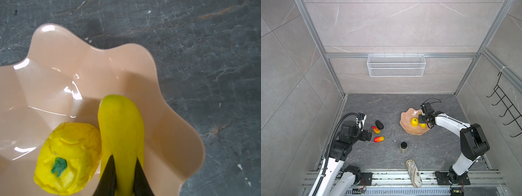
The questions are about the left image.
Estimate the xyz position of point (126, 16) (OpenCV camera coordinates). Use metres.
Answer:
(-0.007, -0.126, 0.180)

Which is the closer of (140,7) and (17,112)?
(17,112)

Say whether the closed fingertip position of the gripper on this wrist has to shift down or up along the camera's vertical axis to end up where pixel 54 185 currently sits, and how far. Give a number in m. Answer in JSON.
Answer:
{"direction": "down", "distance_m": 0.022}

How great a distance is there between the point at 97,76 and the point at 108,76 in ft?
0.044

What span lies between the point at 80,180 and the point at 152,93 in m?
0.104

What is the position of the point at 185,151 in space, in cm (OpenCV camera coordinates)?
(5.2, 4.8, 10.8)

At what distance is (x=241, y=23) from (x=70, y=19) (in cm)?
27.9

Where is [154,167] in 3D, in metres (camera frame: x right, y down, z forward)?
(0.028, 0.075, 0.129)

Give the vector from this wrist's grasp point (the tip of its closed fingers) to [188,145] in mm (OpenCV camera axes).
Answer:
(59, -8, 11)

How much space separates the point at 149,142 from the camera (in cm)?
13.7

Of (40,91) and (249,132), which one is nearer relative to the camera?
(40,91)

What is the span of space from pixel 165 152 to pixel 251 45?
8.38 inches

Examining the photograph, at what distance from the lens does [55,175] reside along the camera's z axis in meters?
0.095

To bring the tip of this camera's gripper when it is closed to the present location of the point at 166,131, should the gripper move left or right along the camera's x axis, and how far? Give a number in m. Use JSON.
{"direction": "right", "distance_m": 0.044}

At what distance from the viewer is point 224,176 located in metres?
0.166

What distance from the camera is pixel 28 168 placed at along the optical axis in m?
0.136

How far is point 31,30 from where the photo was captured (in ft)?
0.568

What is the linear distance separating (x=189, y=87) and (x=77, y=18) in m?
0.209

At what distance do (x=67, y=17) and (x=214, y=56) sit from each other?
0.245 metres

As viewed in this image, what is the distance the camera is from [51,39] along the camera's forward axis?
4.31 inches

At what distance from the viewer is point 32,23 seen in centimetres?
17.4

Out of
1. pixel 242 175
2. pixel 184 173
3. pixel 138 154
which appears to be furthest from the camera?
pixel 242 175

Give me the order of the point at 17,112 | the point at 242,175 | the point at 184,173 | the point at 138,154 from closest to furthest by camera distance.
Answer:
the point at 138,154, the point at 184,173, the point at 17,112, the point at 242,175

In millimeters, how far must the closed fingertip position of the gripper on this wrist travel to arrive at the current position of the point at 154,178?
58

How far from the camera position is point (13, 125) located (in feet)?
0.420

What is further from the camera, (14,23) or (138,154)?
(14,23)

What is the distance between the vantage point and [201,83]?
0.176m
